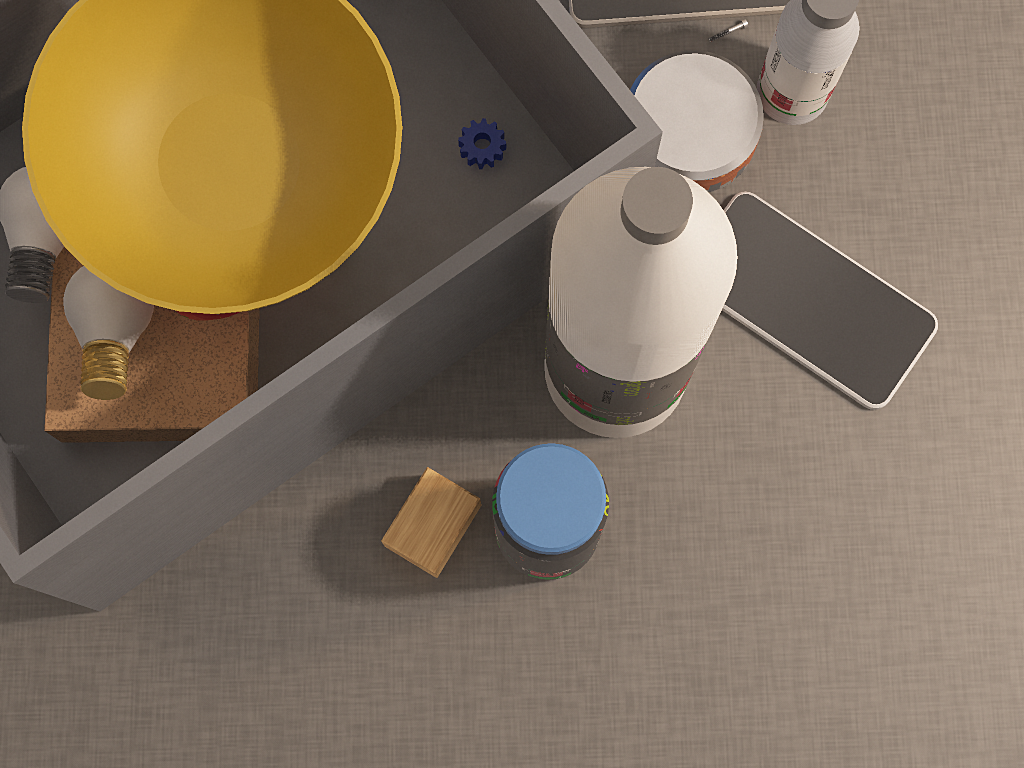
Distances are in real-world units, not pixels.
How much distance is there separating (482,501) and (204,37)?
31.3 cm

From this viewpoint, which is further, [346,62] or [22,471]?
[22,471]

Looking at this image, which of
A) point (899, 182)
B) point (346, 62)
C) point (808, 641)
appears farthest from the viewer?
point (899, 182)

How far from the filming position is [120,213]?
881mm

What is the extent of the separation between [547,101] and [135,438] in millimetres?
319

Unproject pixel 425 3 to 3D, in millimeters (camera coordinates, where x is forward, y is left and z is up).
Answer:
(1049, 56, 245)

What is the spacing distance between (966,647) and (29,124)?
0.602m

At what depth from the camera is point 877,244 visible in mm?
1015

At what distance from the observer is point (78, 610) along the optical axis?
968 millimetres

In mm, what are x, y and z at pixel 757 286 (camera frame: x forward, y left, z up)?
(1001, -151, 60)

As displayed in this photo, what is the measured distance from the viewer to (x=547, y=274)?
3.143ft

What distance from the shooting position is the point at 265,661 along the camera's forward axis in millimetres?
961

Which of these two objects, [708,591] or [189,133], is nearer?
[189,133]

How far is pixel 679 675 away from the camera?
95.8cm

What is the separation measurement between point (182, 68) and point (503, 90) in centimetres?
22.4

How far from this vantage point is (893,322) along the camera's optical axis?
3.266 feet

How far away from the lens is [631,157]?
856 millimetres

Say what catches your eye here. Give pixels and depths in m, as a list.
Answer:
- jar (549, 511): 0.854 m
- block (431, 522): 0.948 m
